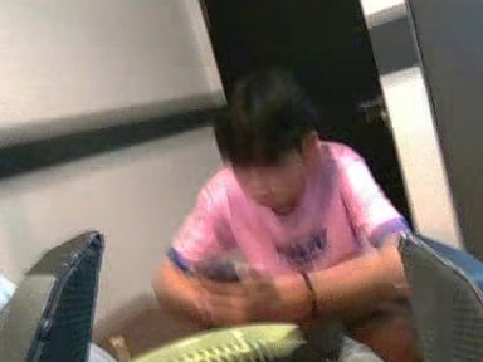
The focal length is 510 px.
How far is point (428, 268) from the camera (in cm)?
9.8
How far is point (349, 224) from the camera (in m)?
0.930
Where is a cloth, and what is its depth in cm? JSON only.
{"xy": [344, 215], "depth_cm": 92.9}
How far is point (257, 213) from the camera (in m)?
0.943
